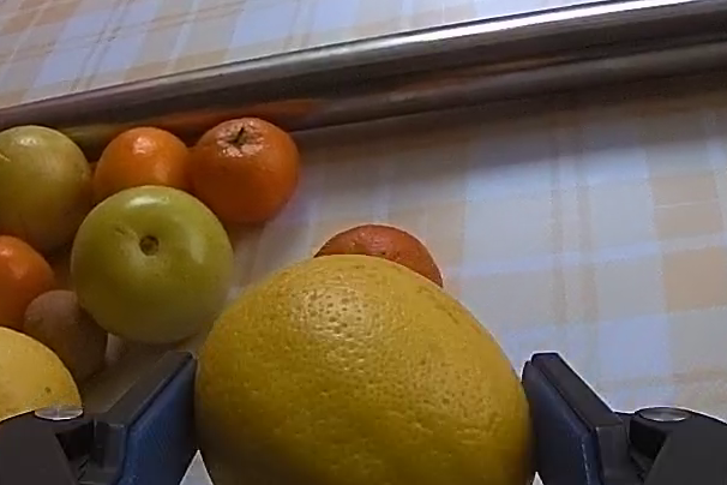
**If the lemon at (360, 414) gets picked up only if it is not closer to the camera than the green apple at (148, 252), does the lemon get picked up?**
no

**If this photo were rotated 90 degrees counterclockwise, would the green apple end up above or below the lemon?**
below

**If the green apple's image x-coordinate (increasing rightward) were mistakenly reported using the lemon's, would the value be too small or too large?**
too large

**Which fits the blank to make this true, closer to or farther from: 'the lemon is ___ the camera than the green apple'?**
closer to

